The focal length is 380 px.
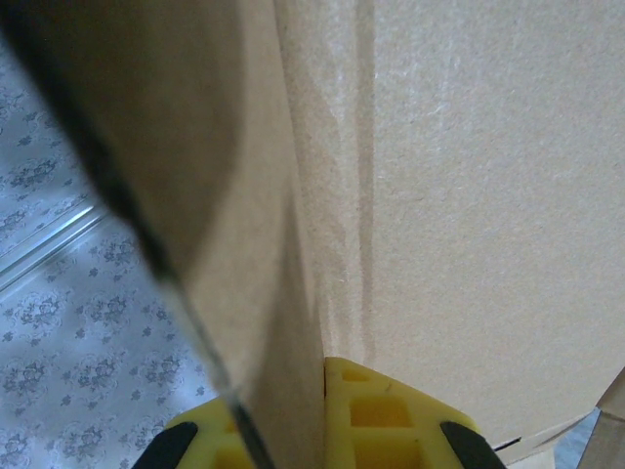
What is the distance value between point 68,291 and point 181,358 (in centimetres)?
18.4

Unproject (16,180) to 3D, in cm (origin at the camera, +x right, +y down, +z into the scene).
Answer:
(-31.7, -5.8, 40.2)

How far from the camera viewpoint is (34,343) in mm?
513

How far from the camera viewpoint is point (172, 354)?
0.553m

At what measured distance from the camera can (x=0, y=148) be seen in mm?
353

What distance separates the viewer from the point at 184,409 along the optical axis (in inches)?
21.25

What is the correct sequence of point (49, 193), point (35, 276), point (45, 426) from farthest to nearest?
point (35, 276) > point (45, 426) > point (49, 193)

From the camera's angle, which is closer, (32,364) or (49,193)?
(49,193)

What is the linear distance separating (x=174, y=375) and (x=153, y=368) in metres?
0.030

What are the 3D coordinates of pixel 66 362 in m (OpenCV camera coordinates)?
(-0.339, 0.174, 0.518)

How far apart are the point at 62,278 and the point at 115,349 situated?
126 millimetres

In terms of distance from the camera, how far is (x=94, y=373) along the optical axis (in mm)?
523

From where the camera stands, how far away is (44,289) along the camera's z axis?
530mm

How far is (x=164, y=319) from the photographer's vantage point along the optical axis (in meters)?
0.561

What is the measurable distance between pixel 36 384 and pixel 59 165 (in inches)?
11.74

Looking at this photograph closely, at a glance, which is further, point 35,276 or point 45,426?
point 35,276

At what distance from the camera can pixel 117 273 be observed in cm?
55.9
